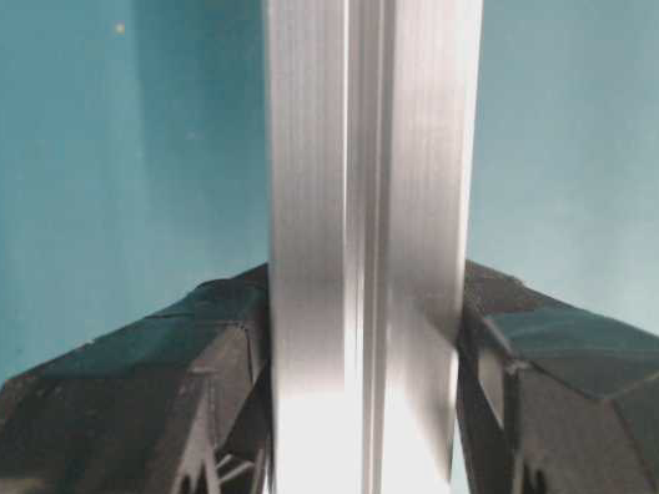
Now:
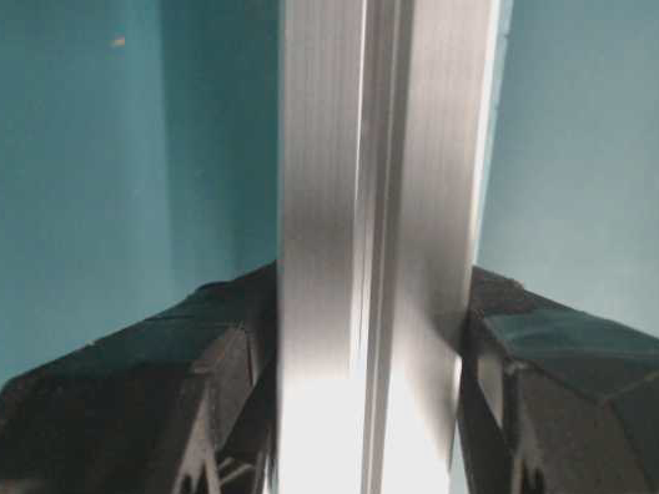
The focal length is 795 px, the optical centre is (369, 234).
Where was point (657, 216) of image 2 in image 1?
[585, 138]
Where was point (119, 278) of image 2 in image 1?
[129, 213]
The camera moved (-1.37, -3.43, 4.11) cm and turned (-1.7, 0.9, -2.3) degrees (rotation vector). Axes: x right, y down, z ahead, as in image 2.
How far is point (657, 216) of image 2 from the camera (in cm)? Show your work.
Same point in image 1: (585, 138)
Lens distortion: small
Corrected for the turn = (585, 138) rotated by (1.7, -0.9, 2.3) degrees = (577, 123)
Parallax in y = 123 - 216 = -93 px
Pixels from centre = 123 - 234 = -111 px
Depth = (focal length * move down - pixels from centre * move ahead) / parallax = (795 * (-3.43) - (-111) * 4.11) / (-93) = (-2726.85 - (-456.21)) / (-93) = -2270.64 / (-93) = 24.4 cm
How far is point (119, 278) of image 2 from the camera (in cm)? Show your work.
Same point in image 1: (129, 213)
Lens distortion: small
Corrected for the turn = (129, 213) rotated by (1.7, -0.9, 2.3) degrees = (116, 179)
Parallax in y = 179 - 278 = -99 px
Pixels from centre = 179 - 234 = -55 px
Depth = (focal length * move down - pixels from centre * move ahead) / parallax = (795 * (-3.43) - (-55) * 4.11) / (-99) = (-2726.85 - (-226.05)) / (-99) = -2500.8 / (-99) = 25.3 cm
